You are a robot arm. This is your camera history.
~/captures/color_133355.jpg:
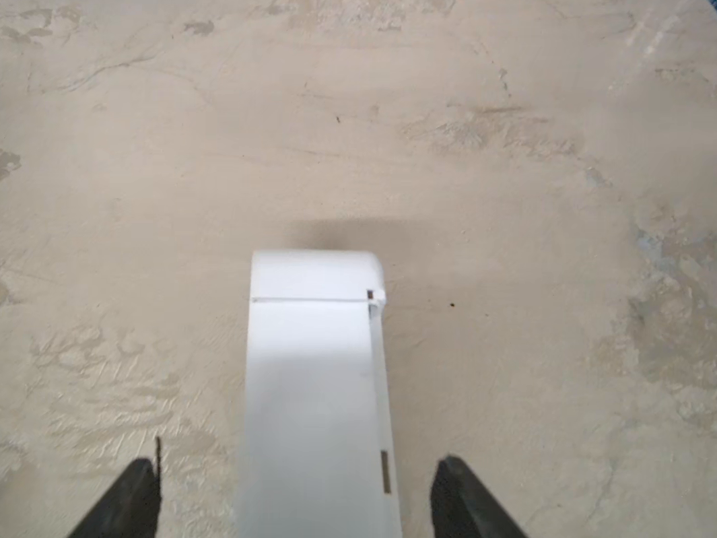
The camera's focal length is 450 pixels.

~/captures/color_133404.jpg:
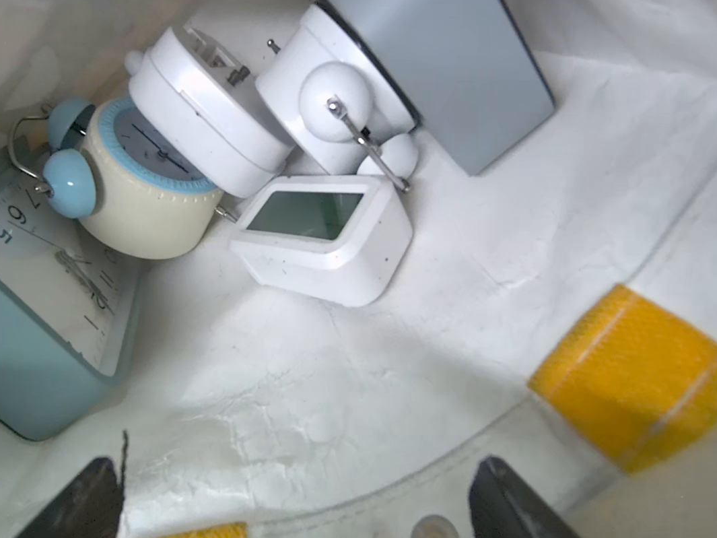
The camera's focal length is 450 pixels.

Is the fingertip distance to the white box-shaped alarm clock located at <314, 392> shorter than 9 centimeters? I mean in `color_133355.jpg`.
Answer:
yes
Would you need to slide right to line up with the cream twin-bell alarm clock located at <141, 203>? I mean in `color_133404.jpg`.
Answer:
no
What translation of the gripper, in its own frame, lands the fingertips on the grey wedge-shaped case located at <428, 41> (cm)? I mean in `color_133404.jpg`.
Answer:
In gripper coordinates, the offset from the fingertips to the grey wedge-shaped case located at <428, 41> is 4.5 centimeters to the right, 7.2 centimeters up and 10.8 centimeters forward.
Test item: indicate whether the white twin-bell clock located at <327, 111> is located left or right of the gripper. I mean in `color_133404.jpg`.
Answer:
To grasp the white twin-bell clock located at <327, 111>, the jaws have to slide right.
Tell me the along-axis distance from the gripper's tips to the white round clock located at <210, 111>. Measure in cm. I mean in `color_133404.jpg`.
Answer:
Only counting the approach direction, the white round clock located at <210, 111> is forward of the fingertip plane by 16.1 centimeters.
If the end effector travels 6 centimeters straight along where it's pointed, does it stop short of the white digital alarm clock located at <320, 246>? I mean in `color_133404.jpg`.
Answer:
yes
